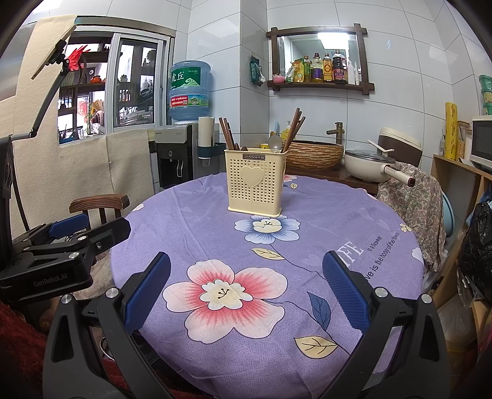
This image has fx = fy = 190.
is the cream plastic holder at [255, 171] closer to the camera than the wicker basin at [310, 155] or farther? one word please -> closer
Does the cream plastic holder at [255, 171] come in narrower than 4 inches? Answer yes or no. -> no
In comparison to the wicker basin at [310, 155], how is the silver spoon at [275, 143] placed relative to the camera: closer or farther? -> closer
